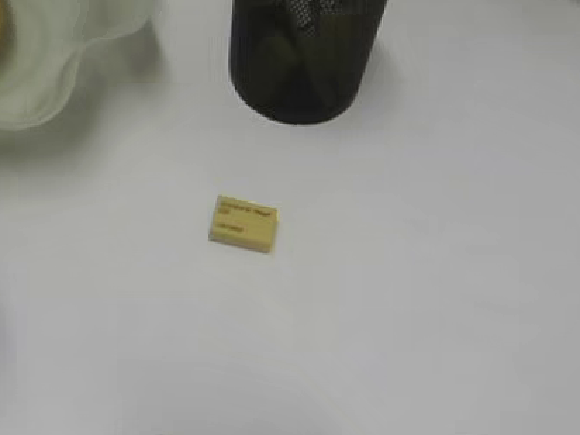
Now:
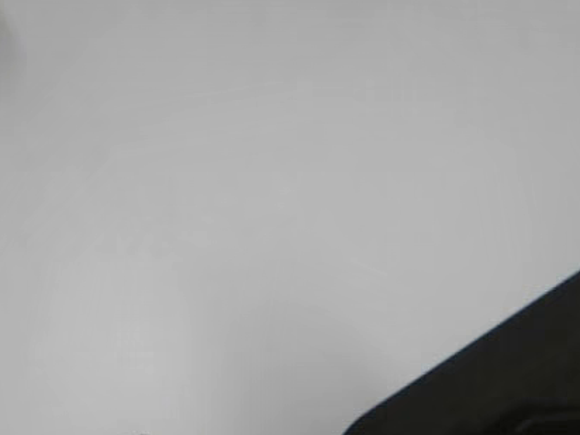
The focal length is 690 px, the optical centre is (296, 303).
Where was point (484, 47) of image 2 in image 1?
[566, 405]
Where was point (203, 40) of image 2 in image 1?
[240, 359]
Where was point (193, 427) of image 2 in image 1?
out of view
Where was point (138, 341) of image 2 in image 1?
out of view
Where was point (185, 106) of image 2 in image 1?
out of view
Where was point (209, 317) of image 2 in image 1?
out of view
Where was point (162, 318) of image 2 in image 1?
out of view
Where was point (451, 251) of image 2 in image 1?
out of view
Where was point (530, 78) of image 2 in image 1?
out of view
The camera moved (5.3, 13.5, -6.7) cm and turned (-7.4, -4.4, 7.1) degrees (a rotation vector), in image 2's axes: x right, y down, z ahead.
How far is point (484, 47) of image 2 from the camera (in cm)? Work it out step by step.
Same point in image 1: (566, 405)
Lens distortion: small
With the camera's turn undone = (566, 405) rotated by (7.4, 4.4, -7.1) degrees = (632, 279)
Parallax in y = 279 − 47 = 232 px
Pixels from centre = 279 − 303 = -24 px
Depth = (focal length × move down − pixels from centre × move ahead) ÷ parallax = (690 × 13.5 − (-24) × (-6.7)) ÷ 232 = (9315 − 160.8) ÷ 232 = 9154.2 ÷ 232 = 39.5 cm
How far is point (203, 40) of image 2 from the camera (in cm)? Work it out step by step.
Same point in image 1: (240, 359)
Lens distortion: small
With the camera's turn undone = (240, 359) rotated by (7.4, 4.4, -7.1) degrees = (295, 273)
Parallax in y = 273 − 40 = 233 px
Pixels from centre = 273 − 303 = -30 px
Depth = (focal length × move down − pixels from centre × move ahead) ÷ parallax = (690 × 13.5 − (-30) × (-6.7)) ÷ 233 = (9315 − 201) ÷ 233 = 9114 ÷ 233 = 39.1 cm
